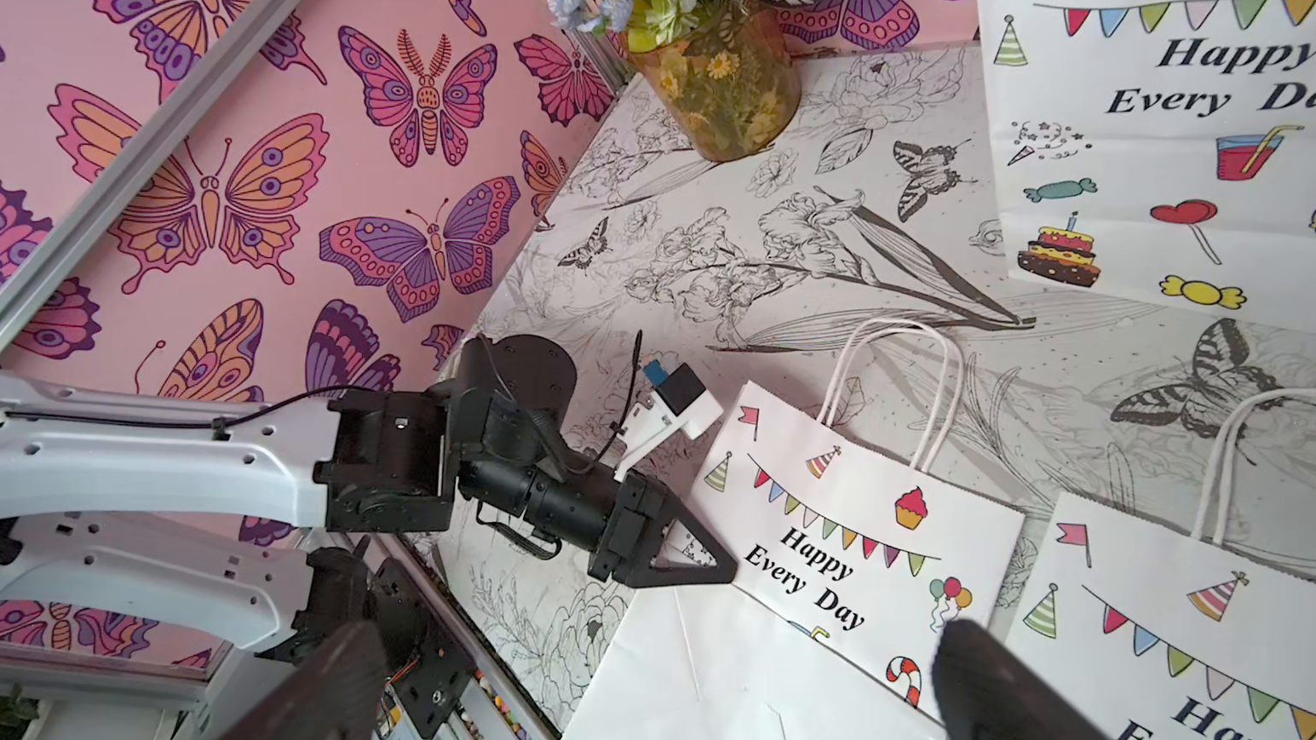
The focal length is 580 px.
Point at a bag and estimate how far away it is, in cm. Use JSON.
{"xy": [870, 551], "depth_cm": 40.1}
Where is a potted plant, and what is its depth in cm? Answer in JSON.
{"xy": [705, 44], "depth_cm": 58.3}
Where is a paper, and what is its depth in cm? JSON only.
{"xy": [1233, 30], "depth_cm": 24.4}
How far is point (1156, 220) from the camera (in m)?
0.338
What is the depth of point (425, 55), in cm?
77.8
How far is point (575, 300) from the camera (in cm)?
72.4
